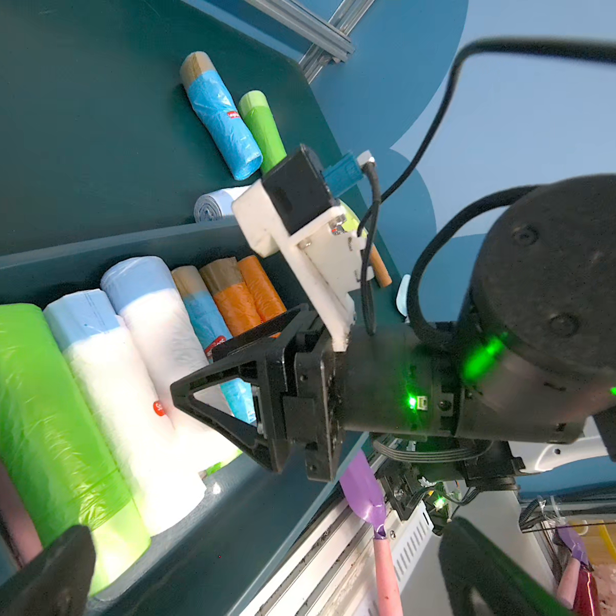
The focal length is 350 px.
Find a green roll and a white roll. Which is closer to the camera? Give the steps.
Green roll: at (8, 362), depth ~ 17.2 cm
White roll: at (94, 339), depth ~ 20.6 cm
Comparison: 17.2 < 20.6
Closer to the camera: green roll
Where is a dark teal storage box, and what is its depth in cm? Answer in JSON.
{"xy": [210, 561], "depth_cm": 26.2}
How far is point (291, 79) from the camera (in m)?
0.692
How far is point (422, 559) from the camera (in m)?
0.459
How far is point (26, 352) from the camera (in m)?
0.178
